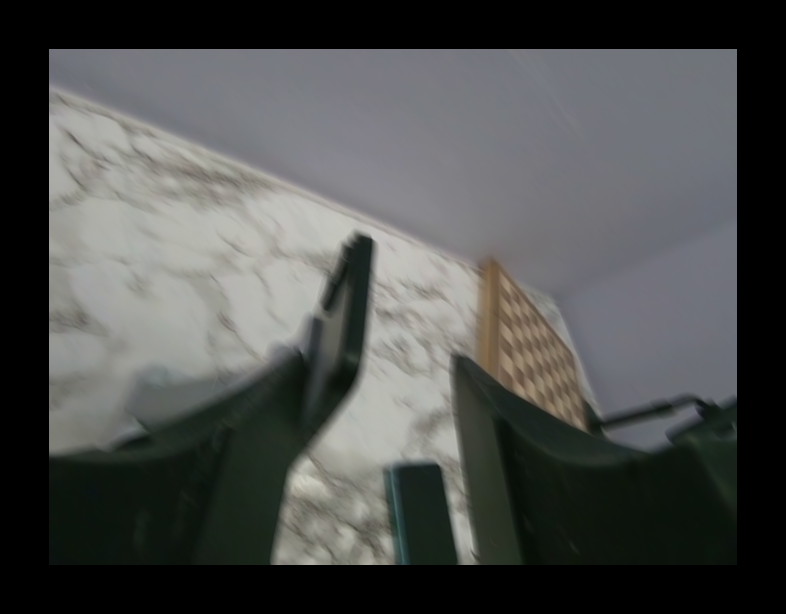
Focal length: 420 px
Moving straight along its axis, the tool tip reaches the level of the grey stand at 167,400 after 2.1 cm.
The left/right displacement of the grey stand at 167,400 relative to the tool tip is 11.0 cm to the left.
